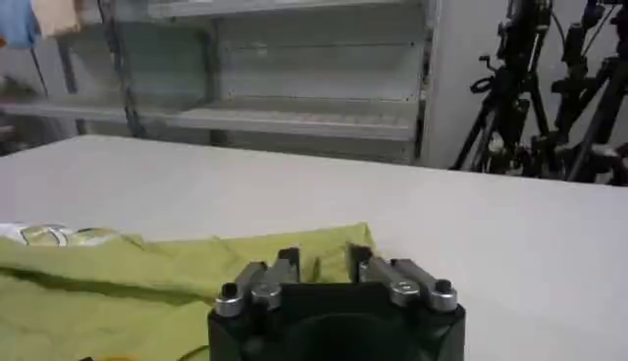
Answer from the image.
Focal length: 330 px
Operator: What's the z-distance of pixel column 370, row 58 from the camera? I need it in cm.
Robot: 121.5
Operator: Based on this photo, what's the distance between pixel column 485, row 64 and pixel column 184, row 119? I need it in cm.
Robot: 113.3
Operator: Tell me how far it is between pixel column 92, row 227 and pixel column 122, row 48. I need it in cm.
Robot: 91.1
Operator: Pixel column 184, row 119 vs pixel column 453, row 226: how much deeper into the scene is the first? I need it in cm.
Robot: 83.2
